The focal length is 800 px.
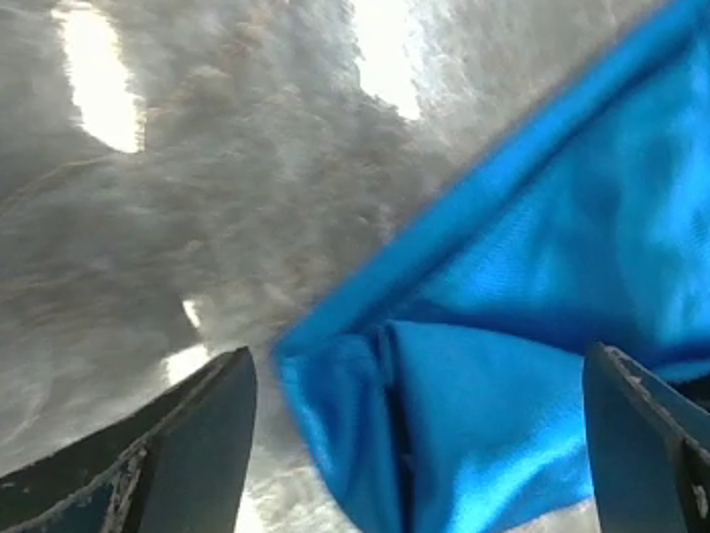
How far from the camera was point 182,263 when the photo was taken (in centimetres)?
15.6

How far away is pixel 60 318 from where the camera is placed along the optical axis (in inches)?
5.72

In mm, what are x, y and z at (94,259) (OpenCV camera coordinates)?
(-46, -1, 146)

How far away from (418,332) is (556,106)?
0.069 m

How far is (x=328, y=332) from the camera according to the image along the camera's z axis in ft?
0.591

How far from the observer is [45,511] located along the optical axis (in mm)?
80

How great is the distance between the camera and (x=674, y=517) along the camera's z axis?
92 mm

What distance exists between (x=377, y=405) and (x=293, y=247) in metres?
0.043

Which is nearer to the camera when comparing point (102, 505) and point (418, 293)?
point (102, 505)

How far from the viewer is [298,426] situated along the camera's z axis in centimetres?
18.3

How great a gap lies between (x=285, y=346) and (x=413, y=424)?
0.035 m

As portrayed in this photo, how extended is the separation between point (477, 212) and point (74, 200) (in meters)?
0.096

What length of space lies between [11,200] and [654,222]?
0.176m

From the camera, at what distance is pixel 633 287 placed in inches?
9.24

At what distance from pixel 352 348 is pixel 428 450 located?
29mm

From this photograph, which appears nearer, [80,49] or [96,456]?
[96,456]

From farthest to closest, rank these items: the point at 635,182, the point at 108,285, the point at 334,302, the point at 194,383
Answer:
the point at 635,182, the point at 334,302, the point at 108,285, the point at 194,383

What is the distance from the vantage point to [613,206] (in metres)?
0.222

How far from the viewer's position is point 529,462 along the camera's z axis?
0.605ft

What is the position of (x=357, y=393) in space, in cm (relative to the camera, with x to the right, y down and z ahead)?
(0.1, 2.9, 18.4)

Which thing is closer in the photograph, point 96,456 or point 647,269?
point 96,456

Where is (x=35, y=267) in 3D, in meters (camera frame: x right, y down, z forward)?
(-0.054, 0.000, 0.140)

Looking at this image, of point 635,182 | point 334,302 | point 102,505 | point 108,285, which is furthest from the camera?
point 635,182
